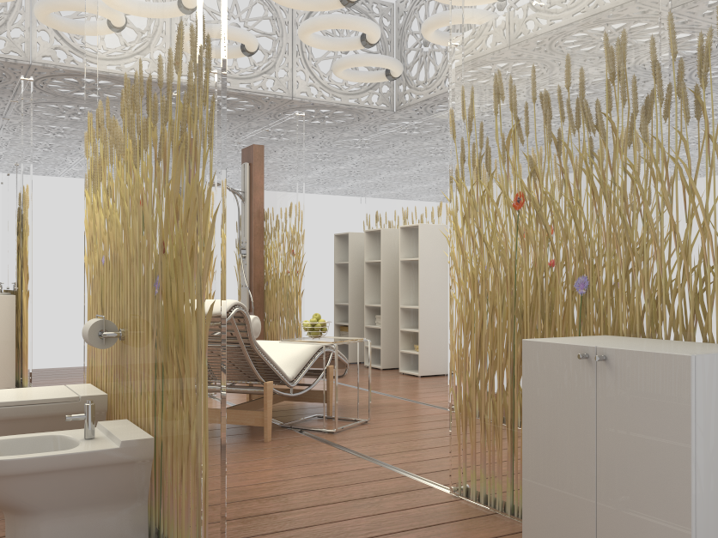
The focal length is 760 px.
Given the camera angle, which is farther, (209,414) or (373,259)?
(373,259)

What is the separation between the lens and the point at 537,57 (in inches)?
109

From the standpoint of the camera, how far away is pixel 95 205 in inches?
137

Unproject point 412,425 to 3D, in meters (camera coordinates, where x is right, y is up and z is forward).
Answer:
(0.34, -0.99, 4.81)

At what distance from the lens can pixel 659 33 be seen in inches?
90.5

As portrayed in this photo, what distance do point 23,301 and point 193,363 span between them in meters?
4.82

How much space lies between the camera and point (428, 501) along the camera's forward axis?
10.2 feet

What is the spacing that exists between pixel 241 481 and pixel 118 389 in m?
0.76

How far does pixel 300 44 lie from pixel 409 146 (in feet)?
5.06

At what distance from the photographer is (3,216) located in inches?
298

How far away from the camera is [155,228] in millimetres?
2569

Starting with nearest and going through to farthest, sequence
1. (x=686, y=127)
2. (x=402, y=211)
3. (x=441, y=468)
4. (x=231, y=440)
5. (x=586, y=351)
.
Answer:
(x=586, y=351), (x=686, y=127), (x=441, y=468), (x=231, y=440), (x=402, y=211)

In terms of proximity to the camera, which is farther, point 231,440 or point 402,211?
point 402,211

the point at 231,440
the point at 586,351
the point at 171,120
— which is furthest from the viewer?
the point at 231,440

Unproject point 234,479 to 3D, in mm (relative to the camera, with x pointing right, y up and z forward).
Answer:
(-567, -963, 3481)

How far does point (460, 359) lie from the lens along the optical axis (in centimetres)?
314

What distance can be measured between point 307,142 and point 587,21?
25.9 feet

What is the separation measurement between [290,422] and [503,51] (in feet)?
9.10

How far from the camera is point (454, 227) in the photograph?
10.5ft

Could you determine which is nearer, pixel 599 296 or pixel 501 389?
pixel 599 296

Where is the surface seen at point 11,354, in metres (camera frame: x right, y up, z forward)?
(-2.92, -0.72, 6.44)

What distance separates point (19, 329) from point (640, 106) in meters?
5.53

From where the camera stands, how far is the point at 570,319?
8.54ft
